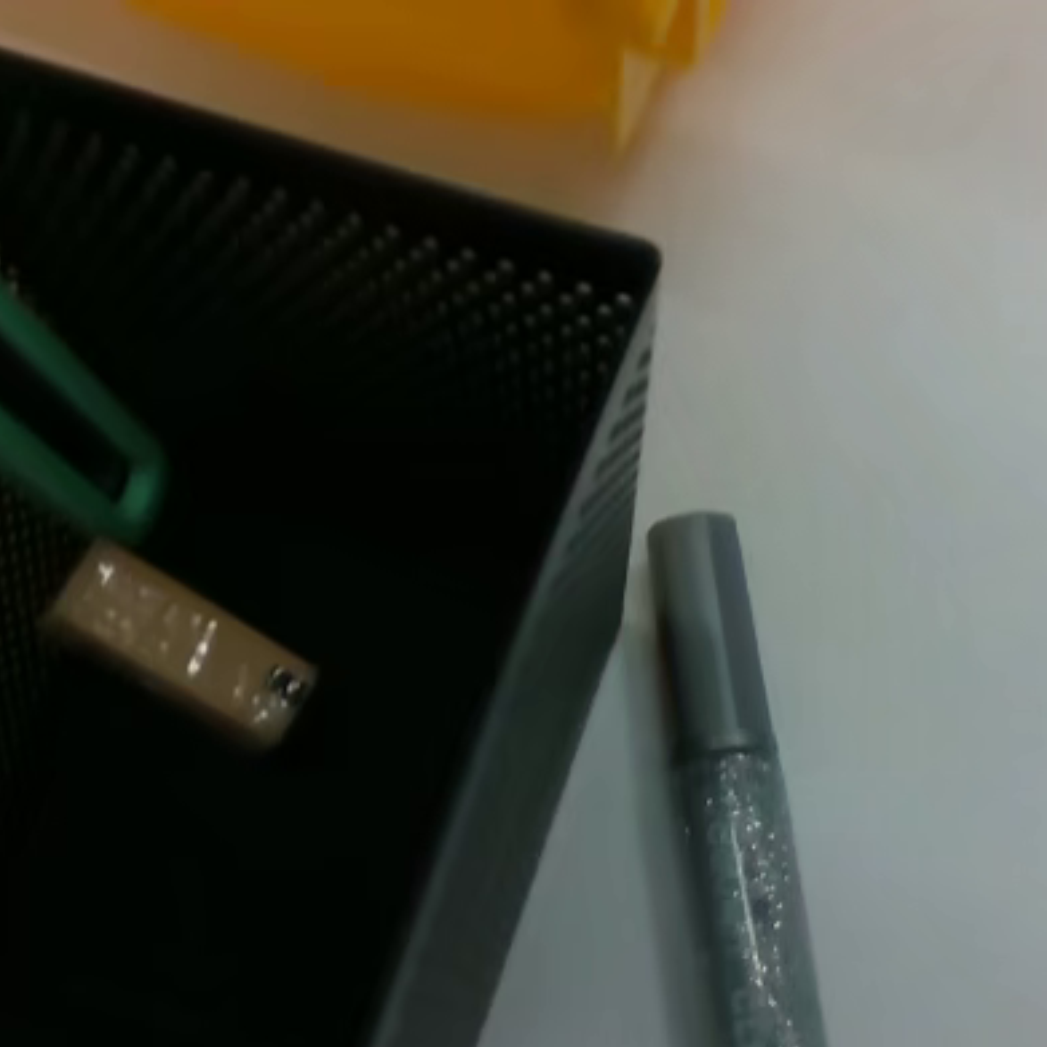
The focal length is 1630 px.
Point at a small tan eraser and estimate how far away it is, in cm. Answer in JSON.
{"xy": [188, 646], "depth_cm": 19.9}
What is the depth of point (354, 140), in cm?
24.2
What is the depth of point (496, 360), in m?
0.17
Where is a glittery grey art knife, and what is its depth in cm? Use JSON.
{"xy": [756, 887], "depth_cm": 20.6}
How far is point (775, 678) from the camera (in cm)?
21.9
